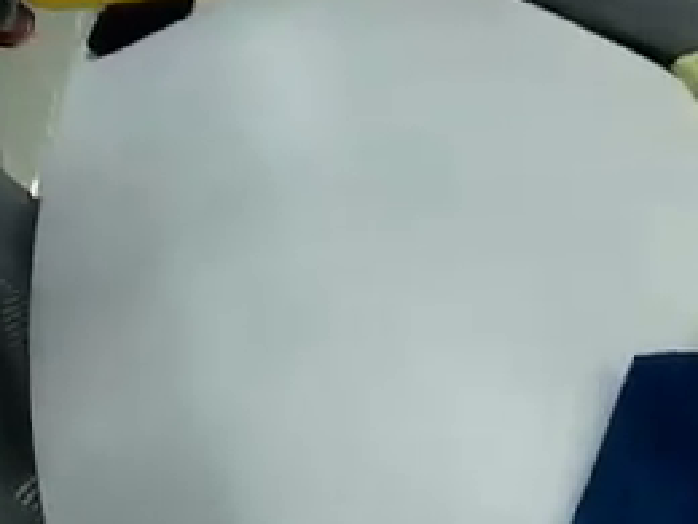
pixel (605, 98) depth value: 246 mm
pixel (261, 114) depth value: 283 mm
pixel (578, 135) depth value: 225 mm
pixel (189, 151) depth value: 273 mm
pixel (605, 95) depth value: 249 mm
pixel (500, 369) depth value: 152 mm
